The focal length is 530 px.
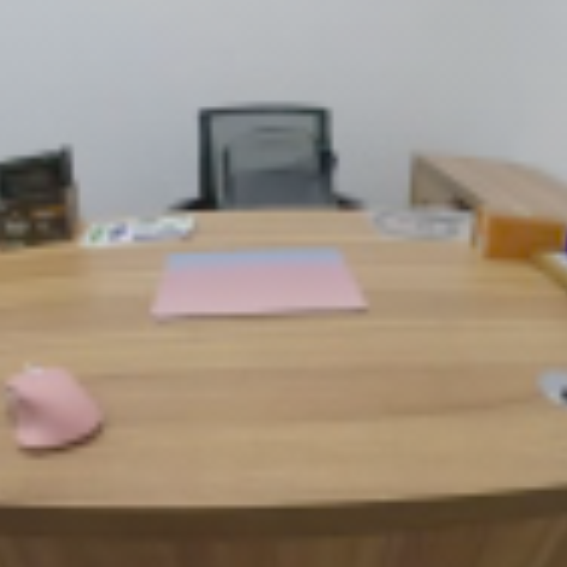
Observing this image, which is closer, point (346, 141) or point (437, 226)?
point (437, 226)

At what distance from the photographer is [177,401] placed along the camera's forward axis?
46.9 centimetres

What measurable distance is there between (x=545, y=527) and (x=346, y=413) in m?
0.21

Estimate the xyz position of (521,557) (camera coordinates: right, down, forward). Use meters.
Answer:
(0.227, 0.245, 0.408)

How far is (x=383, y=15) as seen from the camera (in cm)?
187.0

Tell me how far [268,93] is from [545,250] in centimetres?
144.2

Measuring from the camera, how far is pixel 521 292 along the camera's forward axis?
70.4 centimetres

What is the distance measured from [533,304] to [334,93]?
1.55 m

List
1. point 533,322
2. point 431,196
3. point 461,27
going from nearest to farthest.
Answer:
1. point 533,322
2. point 431,196
3. point 461,27

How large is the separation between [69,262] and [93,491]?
1.731 ft

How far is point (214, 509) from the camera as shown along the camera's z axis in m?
0.35

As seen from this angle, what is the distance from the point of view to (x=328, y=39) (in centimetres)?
190.8

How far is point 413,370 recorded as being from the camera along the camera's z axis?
51.3 cm

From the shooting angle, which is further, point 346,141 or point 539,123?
point 346,141

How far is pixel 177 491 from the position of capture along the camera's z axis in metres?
0.36

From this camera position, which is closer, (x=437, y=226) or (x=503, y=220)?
(x=503, y=220)

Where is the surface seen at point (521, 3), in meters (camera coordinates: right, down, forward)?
(0.887, -1.142, 1.661)

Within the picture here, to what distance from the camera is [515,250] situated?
0.82m

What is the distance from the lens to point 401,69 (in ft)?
6.45

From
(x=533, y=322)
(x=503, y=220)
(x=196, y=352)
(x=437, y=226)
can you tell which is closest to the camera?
(x=196, y=352)

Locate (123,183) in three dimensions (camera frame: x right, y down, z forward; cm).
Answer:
(-64.6, -43.1, 208.6)

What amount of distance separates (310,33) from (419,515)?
1.93 metres

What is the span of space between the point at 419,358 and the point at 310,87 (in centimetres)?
168.7
